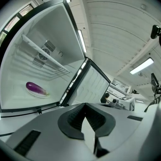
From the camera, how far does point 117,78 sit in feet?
10.51

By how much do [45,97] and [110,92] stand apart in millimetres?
3347

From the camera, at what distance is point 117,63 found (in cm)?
218.0

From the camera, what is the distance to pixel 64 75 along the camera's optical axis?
1.339 feet

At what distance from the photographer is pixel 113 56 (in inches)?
76.30

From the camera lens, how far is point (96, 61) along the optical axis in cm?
328.7

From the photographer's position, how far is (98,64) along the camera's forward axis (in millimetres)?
3575

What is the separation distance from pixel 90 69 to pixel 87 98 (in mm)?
282

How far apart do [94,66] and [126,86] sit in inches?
159.19

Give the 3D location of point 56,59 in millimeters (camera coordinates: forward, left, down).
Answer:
(396, 220, -195)

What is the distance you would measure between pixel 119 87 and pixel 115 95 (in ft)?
2.05

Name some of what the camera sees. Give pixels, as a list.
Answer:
- little white plate [35,94]

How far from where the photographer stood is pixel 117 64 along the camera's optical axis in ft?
7.10

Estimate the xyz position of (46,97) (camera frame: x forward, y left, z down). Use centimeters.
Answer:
(29.2, 24.7, 12.2)

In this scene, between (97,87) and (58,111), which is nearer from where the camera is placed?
(58,111)

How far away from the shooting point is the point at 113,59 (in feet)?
6.84

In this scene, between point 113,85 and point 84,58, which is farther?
point 113,85

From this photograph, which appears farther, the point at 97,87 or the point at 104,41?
the point at 104,41
